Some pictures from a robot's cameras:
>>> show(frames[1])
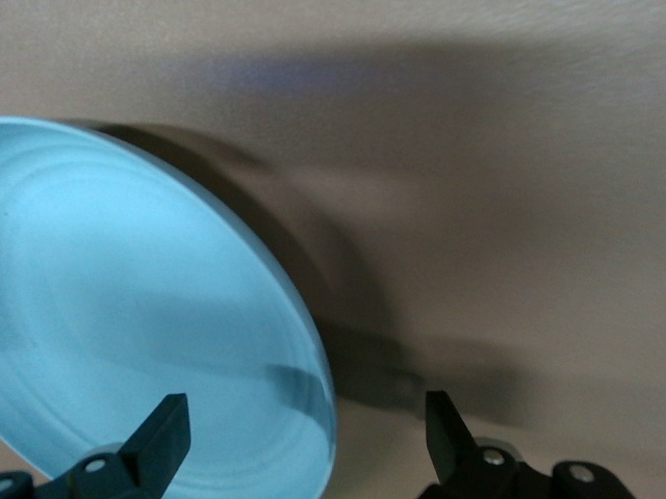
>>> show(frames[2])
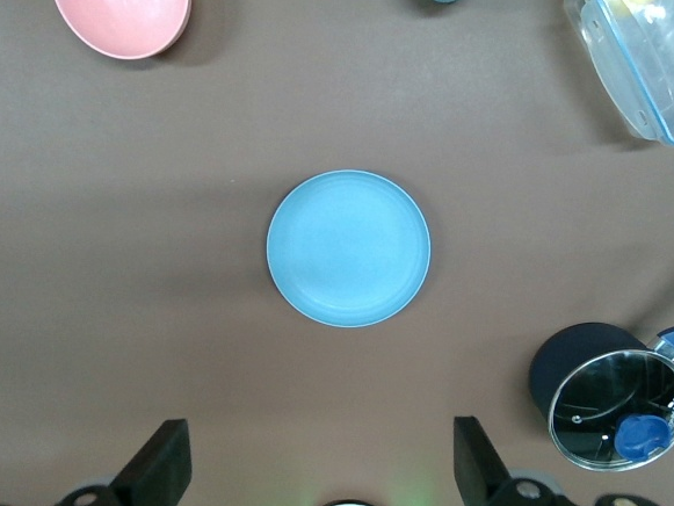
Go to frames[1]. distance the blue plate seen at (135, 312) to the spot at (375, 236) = 11.5 cm.
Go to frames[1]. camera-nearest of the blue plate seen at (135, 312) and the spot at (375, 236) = The spot at (375, 236).
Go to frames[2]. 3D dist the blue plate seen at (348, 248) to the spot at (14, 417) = 56.1 cm.
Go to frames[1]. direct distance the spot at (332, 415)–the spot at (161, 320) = 8.4 cm.
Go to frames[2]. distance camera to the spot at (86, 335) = 62.9 cm.
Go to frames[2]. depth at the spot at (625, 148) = 52.4 cm.
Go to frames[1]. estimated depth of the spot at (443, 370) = 14.8 cm.
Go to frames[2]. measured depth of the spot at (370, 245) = 57.1 cm.
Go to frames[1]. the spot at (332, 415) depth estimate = 15.0 cm.
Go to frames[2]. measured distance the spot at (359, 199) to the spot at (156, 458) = 45.5 cm.
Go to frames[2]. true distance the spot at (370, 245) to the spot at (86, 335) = 41.3 cm.
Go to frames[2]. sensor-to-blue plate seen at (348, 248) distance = 57.5 cm.
